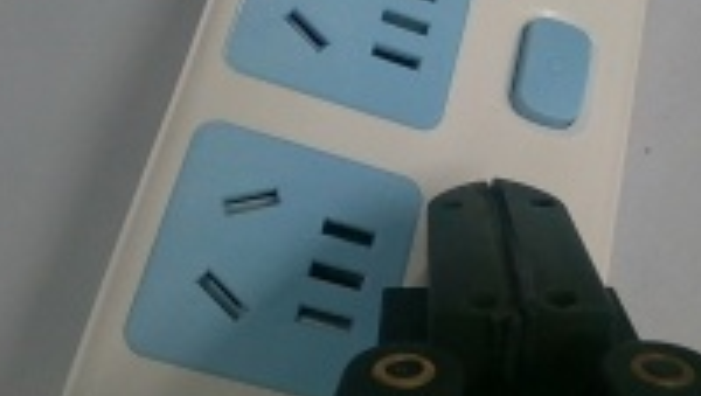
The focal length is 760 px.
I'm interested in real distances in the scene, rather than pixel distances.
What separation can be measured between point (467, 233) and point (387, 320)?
0.058 feet

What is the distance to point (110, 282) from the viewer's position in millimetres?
104

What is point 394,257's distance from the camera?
0.110 metres

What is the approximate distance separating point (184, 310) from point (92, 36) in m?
0.064

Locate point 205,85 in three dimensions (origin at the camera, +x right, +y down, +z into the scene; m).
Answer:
(-0.021, -0.016, 0.112)

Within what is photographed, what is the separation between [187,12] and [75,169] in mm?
36

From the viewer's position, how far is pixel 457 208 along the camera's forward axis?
0.103 meters

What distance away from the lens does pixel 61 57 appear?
0.463 ft

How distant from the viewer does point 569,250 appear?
3.23 inches

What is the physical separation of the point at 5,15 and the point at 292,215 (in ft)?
0.235

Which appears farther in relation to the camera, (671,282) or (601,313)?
(671,282)

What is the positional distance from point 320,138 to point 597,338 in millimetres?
54

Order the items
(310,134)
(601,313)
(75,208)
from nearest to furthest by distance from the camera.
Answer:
1. (601,313)
2. (310,134)
3. (75,208)

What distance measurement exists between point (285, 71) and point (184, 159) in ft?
0.065

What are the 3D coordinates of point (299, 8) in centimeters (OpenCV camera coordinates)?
(-0.7, -2.9, 11.8)

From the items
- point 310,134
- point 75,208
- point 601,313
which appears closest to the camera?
point 601,313

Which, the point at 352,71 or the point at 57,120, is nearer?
the point at 352,71

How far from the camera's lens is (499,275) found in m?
0.080

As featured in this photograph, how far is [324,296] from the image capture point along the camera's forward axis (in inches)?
4.19

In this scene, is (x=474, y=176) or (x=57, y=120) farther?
(x=57, y=120)

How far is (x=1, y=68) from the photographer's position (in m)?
0.139

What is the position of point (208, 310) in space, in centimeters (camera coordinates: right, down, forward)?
(-1.9, 1.5, 10.4)

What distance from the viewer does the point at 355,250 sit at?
0.358 ft
